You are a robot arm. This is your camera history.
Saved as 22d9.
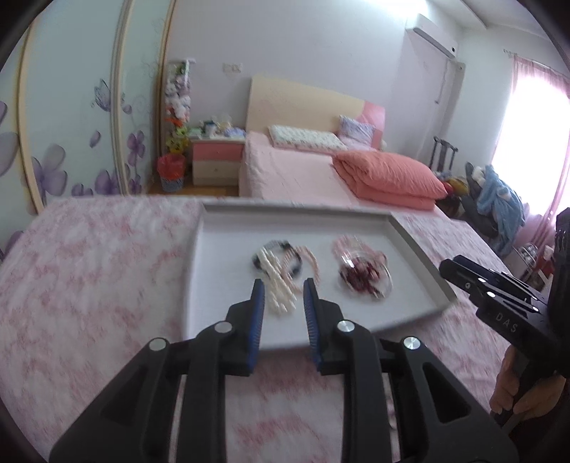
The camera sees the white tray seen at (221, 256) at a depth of 0.26 m.
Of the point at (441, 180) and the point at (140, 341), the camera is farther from the point at (441, 180).
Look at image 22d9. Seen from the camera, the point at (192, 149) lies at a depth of 1.66 m.
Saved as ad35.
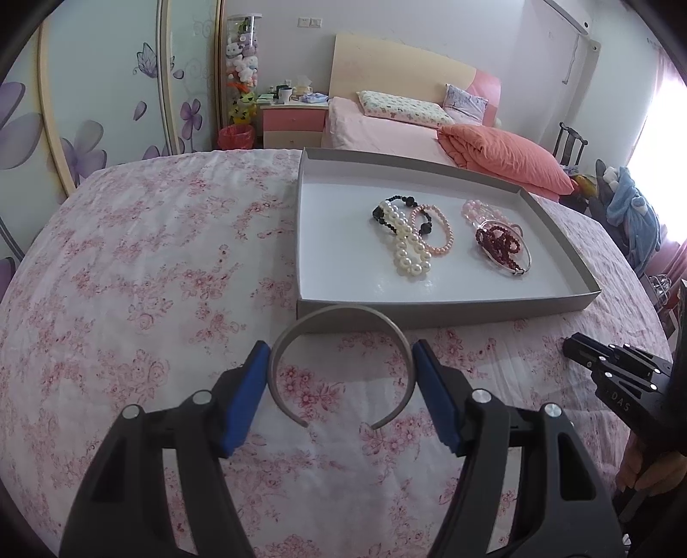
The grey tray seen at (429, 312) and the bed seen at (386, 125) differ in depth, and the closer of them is the grey tray.
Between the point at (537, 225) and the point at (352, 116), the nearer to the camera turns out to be the point at (537, 225).
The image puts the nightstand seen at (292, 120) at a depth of 1.54 m.
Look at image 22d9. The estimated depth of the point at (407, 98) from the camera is 1.96 m.
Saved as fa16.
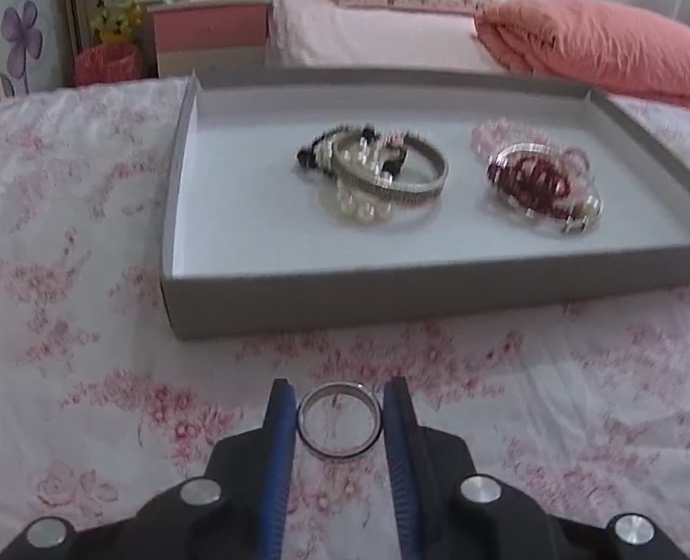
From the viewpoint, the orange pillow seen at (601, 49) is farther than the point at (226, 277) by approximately 0.85 m.
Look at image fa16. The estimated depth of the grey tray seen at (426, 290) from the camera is 0.20 m.
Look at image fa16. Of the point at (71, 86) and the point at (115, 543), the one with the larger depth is the point at (71, 86).
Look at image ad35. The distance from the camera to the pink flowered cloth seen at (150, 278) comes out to 0.17 m.
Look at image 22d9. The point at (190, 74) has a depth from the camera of 1.47 m.
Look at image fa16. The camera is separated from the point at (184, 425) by 0.17 m.
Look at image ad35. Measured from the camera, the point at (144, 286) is 0.16 m away.
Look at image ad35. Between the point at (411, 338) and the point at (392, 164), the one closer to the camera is the point at (411, 338).
